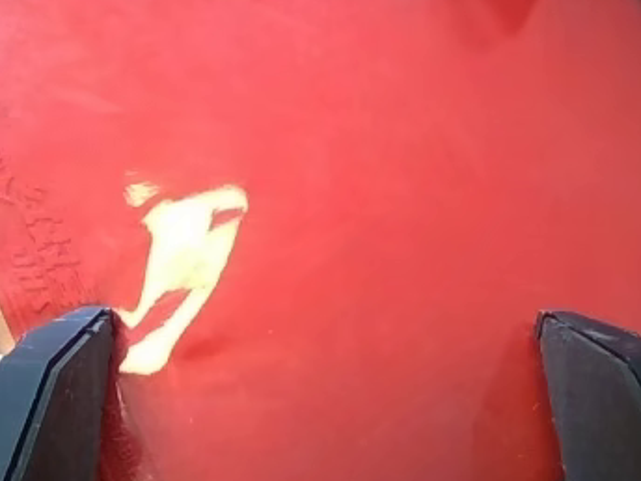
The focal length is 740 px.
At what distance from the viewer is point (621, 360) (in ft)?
0.315

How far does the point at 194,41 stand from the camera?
12.7cm

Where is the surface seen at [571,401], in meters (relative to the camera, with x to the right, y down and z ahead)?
(0.036, 0.023, 0.107)

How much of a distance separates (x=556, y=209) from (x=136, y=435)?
0.263ft

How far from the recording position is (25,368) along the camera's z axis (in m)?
0.091

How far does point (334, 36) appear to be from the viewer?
0.135 metres

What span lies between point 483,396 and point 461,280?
0.019 meters

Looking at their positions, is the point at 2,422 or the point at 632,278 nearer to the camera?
the point at 2,422

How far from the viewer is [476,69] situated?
13.7 centimetres

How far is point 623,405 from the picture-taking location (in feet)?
0.303

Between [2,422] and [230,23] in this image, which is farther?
[230,23]

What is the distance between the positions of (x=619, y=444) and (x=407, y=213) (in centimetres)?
5.1

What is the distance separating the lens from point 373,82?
133 millimetres

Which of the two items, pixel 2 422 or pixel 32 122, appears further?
pixel 32 122

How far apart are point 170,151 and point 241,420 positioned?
4.5 cm

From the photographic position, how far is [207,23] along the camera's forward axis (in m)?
0.128

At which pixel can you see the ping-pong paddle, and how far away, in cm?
(319, 187), 12.6 cm

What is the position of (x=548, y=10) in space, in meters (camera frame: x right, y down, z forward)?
(0.042, -0.042, 0.142)
